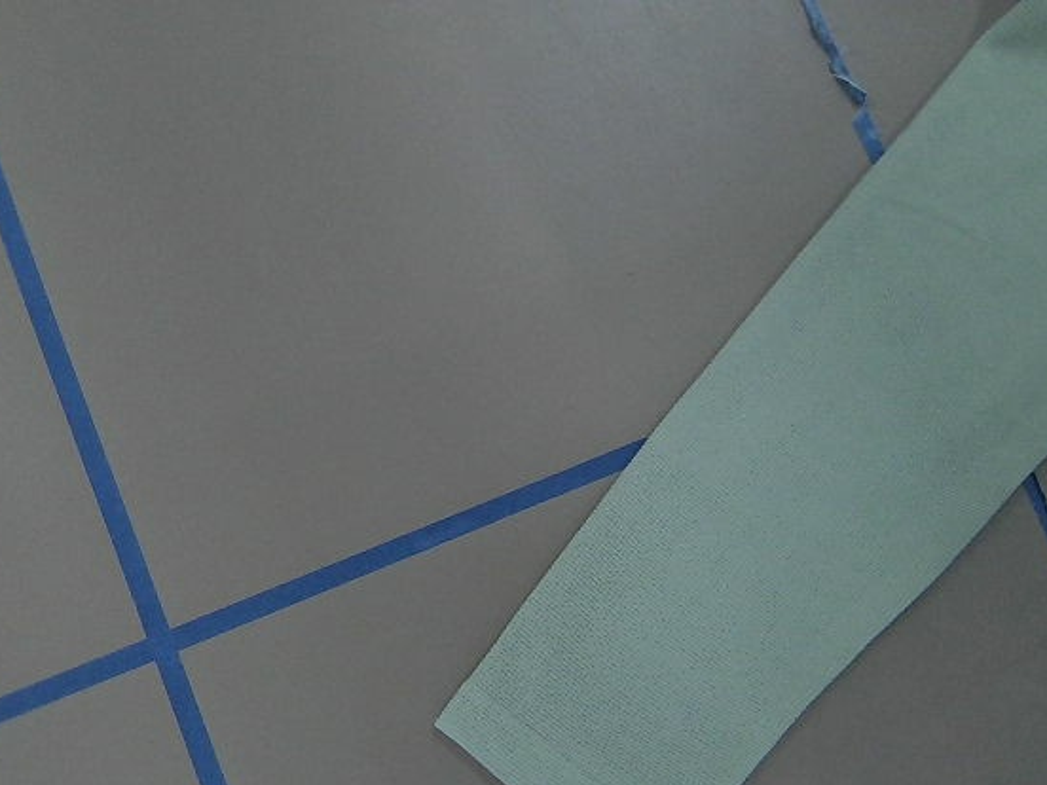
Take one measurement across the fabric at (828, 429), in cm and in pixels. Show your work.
True span ≈ 14.4 cm
Endpoints: (727, 344), (966, 544)
Span in the image = √((966 - 727)² + (544 - 344)²) = 312 px
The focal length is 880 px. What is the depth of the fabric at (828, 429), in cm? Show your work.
Depth = focal length · true span / span in the image = 880 · 14.4 / 312 = 40.6 cm
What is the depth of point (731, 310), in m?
0.419
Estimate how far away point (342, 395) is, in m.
0.395
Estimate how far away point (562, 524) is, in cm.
39.7
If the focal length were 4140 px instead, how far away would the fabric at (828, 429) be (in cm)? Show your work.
Depth = focal length · true span / span in the image = 4140 · 14.4 / 312 = 191.1 cm
